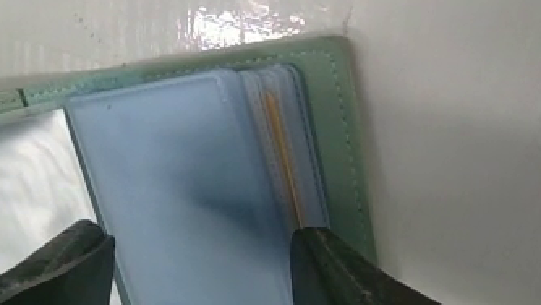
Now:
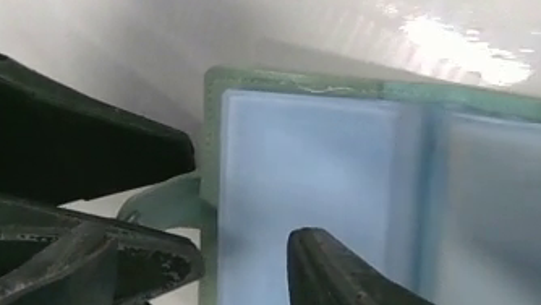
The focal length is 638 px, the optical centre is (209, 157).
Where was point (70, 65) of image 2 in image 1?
out of view
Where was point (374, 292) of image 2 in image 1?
on the gripper
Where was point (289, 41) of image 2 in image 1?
out of view
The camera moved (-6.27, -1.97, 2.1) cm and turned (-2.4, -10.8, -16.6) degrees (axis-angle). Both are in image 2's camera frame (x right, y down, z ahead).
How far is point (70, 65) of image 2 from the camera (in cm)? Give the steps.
In image 1: out of view, so can't triangulate
Depth by eye ~ 30.4 cm
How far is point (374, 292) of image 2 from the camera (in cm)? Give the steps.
In image 1: it moves with the camera, so can't triangulate
Depth by eye ~ 9.8 cm
